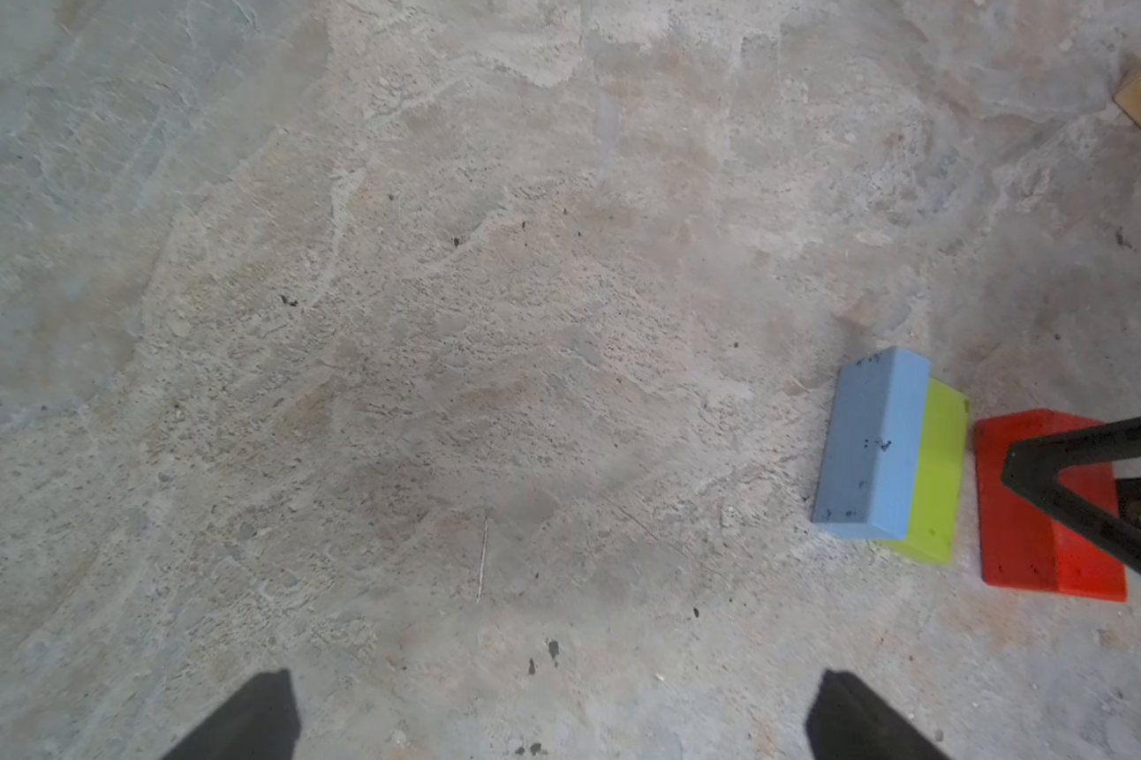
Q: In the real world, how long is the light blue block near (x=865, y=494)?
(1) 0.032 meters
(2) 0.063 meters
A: 2
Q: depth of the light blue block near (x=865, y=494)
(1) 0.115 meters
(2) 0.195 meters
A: 2
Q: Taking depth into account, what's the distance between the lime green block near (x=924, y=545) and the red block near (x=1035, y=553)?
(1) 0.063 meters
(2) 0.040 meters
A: 2
